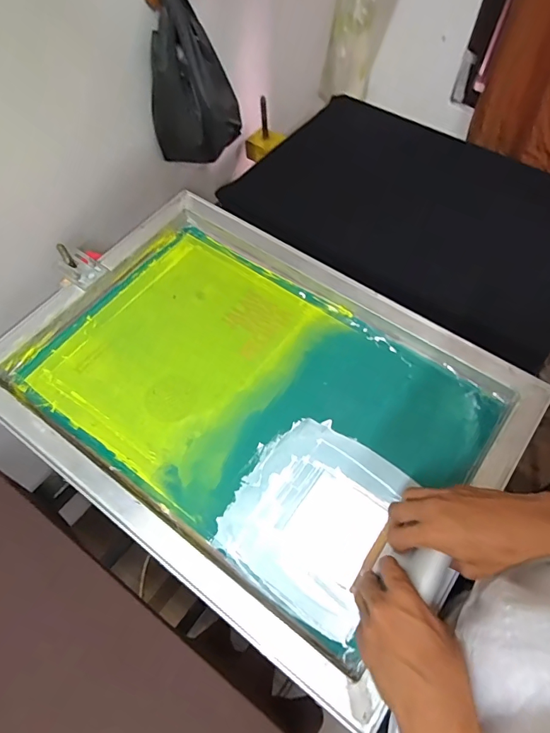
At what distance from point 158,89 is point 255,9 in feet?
1.175

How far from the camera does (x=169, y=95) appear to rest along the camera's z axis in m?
0.746

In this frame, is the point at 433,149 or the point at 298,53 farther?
the point at 298,53

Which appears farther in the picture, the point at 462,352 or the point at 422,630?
the point at 462,352

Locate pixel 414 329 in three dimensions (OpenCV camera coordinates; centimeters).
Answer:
(20.3, -4.9, 61.1)

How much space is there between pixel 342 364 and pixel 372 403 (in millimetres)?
72

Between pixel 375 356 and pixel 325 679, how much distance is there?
0.403m

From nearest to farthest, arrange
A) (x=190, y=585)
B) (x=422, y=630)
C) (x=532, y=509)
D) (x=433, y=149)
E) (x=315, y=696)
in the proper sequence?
(x=422, y=630)
(x=532, y=509)
(x=315, y=696)
(x=190, y=585)
(x=433, y=149)

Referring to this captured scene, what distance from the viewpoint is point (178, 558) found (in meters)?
0.453

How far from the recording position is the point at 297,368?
0.602 metres

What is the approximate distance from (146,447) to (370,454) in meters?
0.293

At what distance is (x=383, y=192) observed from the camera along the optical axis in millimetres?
934

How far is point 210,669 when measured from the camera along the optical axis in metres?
0.416

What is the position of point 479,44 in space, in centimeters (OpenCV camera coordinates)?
(51.0, -78.9, 111.3)

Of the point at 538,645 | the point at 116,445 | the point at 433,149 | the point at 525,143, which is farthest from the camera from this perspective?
the point at 525,143

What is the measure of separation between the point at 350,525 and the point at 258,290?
383 millimetres

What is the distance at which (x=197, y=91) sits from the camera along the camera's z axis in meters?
0.734

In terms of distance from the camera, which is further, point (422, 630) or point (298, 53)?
point (298, 53)

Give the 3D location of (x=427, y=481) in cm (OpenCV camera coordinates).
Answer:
(19.2, 14.7, 51.0)

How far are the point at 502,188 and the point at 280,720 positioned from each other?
0.918 metres

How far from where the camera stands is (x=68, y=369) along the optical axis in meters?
0.619

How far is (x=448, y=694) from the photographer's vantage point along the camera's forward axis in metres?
0.265

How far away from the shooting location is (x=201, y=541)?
48.5cm
